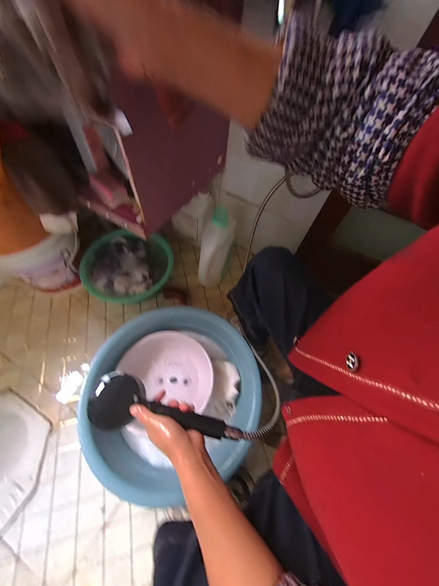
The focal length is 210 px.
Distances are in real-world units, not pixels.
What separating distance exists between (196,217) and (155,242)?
0.211 m

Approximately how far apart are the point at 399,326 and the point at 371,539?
157 mm

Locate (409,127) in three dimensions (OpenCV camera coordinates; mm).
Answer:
(165, -143, 180)

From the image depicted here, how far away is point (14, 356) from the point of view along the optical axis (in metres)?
0.790

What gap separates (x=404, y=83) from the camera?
0.573 ft

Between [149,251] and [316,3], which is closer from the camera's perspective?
[316,3]

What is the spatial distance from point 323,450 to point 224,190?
92.1cm

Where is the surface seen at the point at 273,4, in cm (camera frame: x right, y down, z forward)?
(10.5, -55.8, 40.3)

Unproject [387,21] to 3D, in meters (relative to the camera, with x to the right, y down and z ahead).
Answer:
(0.446, -0.721, 0.554)

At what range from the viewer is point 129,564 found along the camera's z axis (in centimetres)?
55.2

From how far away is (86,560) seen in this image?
552mm

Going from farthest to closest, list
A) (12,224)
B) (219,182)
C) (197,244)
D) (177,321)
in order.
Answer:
(197,244) > (219,182) > (177,321) > (12,224)

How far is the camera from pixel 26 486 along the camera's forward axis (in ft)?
2.038

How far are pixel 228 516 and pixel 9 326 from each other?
1052mm

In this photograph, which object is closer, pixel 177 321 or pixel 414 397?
pixel 414 397

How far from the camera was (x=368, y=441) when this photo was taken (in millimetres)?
173

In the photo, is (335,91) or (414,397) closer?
(414,397)

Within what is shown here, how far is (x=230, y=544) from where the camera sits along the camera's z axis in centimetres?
23.1

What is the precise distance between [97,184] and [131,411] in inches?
23.28

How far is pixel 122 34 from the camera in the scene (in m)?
0.168

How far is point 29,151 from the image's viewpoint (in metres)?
0.434

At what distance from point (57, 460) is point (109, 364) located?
1.252ft

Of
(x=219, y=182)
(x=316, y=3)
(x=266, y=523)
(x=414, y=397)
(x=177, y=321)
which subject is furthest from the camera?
(x=219, y=182)
